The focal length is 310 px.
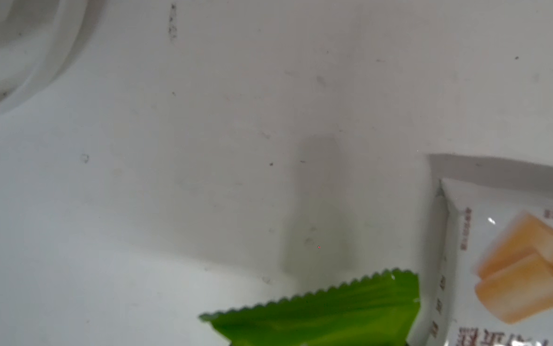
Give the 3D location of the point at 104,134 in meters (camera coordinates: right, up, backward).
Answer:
(-0.064, 0.013, -0.130)

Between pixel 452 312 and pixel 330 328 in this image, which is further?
pixel 452 312

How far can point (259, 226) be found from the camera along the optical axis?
12.0cm

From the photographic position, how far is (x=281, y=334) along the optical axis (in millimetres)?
70

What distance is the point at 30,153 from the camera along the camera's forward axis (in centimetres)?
13.7

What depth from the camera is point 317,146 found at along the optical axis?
112 millimetres

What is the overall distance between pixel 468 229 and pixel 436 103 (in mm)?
40

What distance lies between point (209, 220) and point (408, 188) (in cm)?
7.5

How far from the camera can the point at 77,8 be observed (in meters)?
0.12

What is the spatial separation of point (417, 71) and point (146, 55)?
97mm

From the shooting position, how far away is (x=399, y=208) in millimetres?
108

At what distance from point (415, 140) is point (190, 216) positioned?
0.286ft

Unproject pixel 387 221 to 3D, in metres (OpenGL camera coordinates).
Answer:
(0.041, -0.016, -0.110)

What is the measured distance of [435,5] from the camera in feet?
0.32

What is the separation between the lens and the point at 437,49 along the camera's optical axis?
9.9cm

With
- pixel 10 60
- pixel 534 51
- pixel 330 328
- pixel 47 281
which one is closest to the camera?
pixel 330 328

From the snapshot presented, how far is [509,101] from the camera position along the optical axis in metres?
0.10

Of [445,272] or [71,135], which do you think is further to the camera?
[71,135]

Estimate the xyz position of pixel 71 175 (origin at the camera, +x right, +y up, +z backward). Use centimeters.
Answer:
(-7.8, -0.1, -13.5)

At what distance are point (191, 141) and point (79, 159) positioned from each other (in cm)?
4.6

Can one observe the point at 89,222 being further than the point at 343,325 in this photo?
Yes

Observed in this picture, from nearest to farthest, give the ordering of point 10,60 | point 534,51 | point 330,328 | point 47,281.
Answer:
point 330,328
point 534,51
point 10,60
point 47,281

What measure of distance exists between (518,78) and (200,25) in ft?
0.36
